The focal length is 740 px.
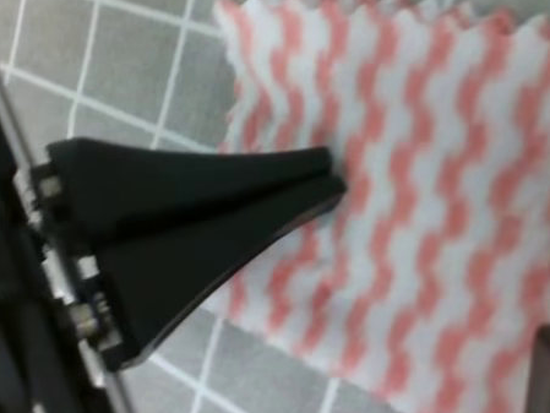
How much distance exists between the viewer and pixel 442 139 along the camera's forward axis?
19.8 cm

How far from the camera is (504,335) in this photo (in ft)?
0.612

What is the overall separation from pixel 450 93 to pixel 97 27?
146 millimetres

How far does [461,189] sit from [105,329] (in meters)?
0.096

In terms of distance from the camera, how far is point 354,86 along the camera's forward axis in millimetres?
215

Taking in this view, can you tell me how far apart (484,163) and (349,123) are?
0.140 feet

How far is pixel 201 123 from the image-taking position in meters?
0.251

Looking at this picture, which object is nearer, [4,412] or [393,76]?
[4,412]

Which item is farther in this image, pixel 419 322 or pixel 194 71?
pixel 194 71

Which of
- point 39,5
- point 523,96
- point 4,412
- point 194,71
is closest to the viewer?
point 4,412

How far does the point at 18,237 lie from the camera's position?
16.0cm

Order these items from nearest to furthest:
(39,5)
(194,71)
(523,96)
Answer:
(523,96)
(194,71)
(39,5)

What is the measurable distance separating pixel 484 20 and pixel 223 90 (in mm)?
89

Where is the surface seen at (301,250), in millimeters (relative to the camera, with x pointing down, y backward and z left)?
(13, -223, -8)

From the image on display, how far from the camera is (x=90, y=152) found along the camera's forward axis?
0.182 meters

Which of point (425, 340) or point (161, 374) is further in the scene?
point (161, 374)

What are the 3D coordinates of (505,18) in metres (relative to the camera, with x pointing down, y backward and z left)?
(-0.048, -0.190, -0.059)

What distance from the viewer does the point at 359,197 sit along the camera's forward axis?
0.698 feet

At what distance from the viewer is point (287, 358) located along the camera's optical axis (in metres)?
0.229

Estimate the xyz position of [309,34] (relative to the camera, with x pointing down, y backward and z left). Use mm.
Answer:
(-51, -224, -10)

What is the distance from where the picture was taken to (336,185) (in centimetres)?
21.2

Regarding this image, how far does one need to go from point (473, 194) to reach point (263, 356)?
85 millimetres

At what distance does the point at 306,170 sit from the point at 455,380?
0.069 meters
